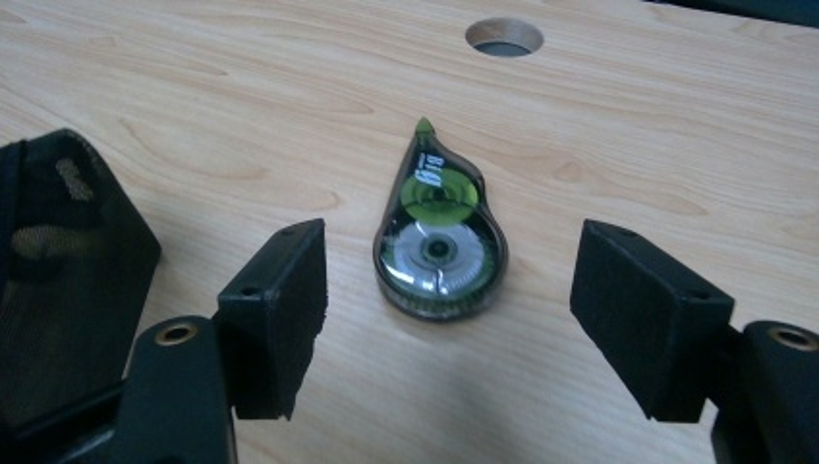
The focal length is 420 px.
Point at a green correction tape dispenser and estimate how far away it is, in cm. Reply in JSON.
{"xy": [439, 246], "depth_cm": 15.3}
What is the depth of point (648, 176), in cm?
19.1
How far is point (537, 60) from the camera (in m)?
0.251
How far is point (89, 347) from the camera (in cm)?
10.3
